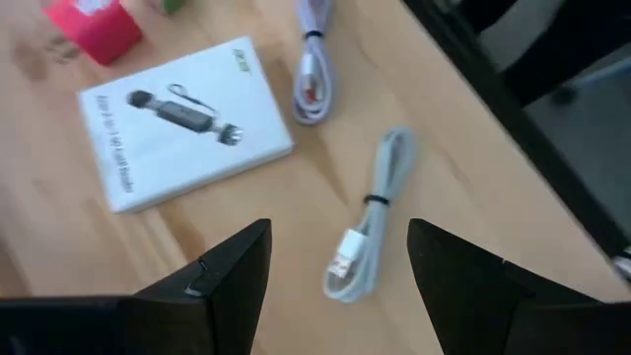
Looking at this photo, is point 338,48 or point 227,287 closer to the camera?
point 227,287

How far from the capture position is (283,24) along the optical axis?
23.9 centimetres

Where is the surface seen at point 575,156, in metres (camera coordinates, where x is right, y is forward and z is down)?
(0.182, 0.223, -0.017)

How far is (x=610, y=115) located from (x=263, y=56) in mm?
256

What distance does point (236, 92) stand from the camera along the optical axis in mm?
210

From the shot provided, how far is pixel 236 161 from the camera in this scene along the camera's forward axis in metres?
0.201

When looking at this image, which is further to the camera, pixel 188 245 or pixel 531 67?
pixel 531 67

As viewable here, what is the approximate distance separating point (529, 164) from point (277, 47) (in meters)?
0.199

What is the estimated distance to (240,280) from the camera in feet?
0.244

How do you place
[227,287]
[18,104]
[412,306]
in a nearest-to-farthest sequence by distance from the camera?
[227,287] → [412,306] → [18,104]

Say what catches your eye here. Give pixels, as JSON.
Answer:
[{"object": "coiled white cable", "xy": [367, 232]}]

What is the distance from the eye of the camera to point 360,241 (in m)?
0.193

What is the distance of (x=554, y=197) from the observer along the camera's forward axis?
0.218 m

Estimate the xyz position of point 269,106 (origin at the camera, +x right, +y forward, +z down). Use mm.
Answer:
(-31, 209, -48)

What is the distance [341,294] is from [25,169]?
0.226 meters

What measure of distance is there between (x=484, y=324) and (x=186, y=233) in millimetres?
185

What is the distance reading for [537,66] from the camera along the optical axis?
0.236 meters

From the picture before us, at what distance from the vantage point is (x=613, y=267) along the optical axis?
0.686ft
